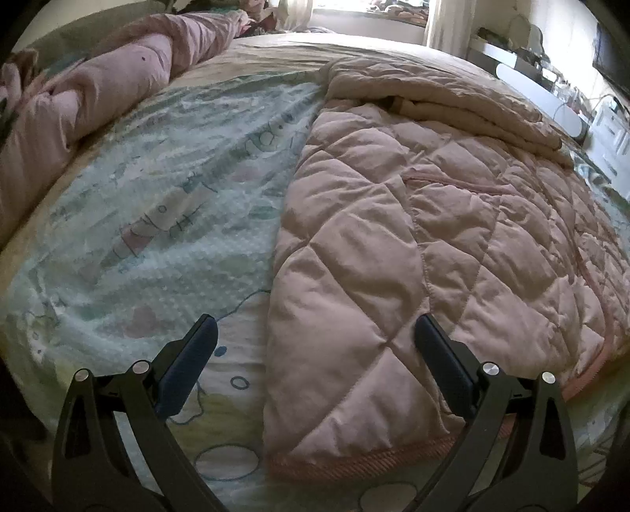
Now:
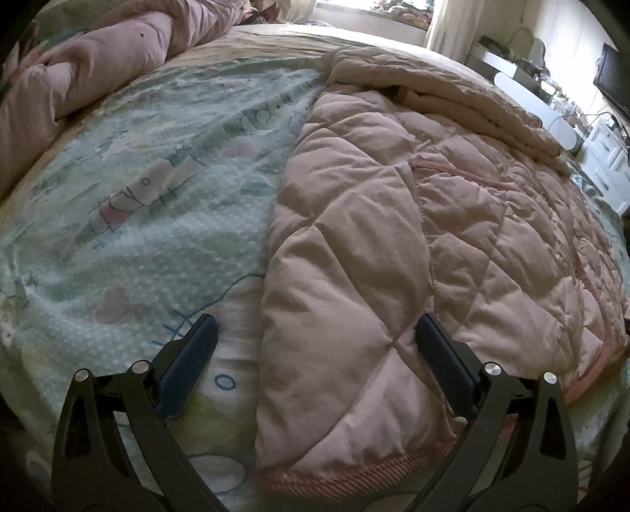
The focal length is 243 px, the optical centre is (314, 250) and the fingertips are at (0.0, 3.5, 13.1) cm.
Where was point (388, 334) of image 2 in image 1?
[381, 335]
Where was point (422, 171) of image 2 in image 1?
[414, 183]
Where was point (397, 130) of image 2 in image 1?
[390, 145]
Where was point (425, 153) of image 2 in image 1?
[419, 164]
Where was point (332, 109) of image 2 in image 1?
[329, 130]
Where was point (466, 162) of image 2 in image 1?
[459, 170]
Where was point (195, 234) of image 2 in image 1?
[210, 258]
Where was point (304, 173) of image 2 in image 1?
[301, 198]
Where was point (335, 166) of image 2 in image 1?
[329, 189]
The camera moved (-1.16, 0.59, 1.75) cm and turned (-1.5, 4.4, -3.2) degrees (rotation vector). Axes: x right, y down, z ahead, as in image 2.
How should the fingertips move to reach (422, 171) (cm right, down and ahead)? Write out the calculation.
Match in image 1: (414, 183)
Lens distortion: too large to triangulate
Estimated depth ≈ 14.8 cm
Right of the camera ≈ 7.3 cm
Down from the camera ≈ -5.4 cm
Offset = (right, down, depth) − fingertips = (7.3, -5.4, 14.8) − (0.0, 3.5, 13.1) = (7.3, -8.9, 1.7) cm
Is that point where the fingertips would close? no
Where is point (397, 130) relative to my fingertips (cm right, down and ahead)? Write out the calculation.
Match in image 1: (390, 145)
Lens distortion: too large to triangulate
Estimated depth ≈ 17.9 cm
Right of the camera ≈ 7.0 cm
Down from the camera ≈ -10.2 cm
Offset = (right, down, depth) − fingertips = (7.0, -10.2, 17.9) − (0.0, 3.5, 13.1) = (7.0, -13.7, 4.8) cm
Is that point where the fingertips would close? no
